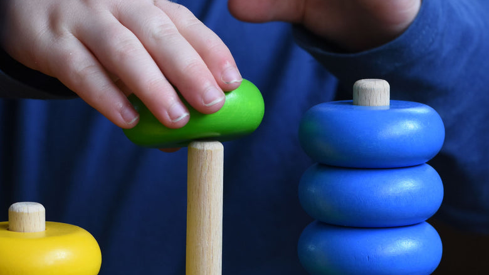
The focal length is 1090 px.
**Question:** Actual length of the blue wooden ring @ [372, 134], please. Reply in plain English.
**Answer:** Physically, the blue wooden ring @ [372, 134] is about 43mm in length.

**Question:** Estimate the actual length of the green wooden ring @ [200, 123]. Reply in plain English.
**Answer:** The object referred to as the green wooden ring @ [200, 123] is roughly 39mm long.

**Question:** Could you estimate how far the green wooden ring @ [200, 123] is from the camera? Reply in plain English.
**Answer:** The green wooden ring @ [200, 123] has a depth from the camera of 311mm.

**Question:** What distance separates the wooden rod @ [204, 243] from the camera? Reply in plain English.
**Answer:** From where the picture was taken, the wooden rod @ [204, 243] is about 326mm away.

